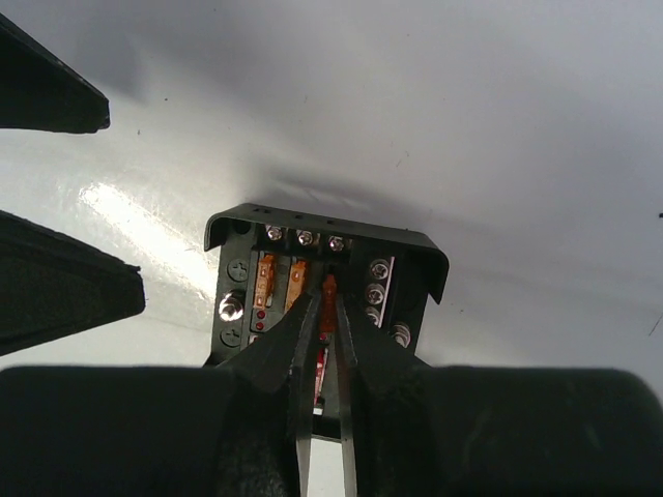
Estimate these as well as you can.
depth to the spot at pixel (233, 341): 17 cm
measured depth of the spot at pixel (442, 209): 17 cm
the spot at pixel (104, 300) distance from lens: 8 cm
